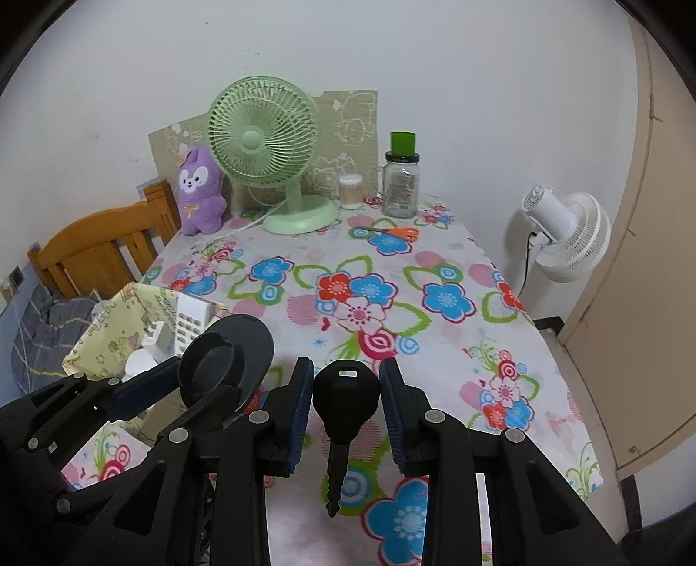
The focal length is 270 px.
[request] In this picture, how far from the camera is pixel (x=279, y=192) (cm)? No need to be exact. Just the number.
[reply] 63
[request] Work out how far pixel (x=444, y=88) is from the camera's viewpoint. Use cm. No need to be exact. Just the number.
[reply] 46
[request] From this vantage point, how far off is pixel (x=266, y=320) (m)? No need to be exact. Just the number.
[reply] 0.35
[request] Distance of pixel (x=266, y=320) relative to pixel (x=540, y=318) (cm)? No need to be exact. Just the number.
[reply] 130
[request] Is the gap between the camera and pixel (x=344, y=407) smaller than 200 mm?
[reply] Yes
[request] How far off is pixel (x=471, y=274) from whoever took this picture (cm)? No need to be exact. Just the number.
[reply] 41
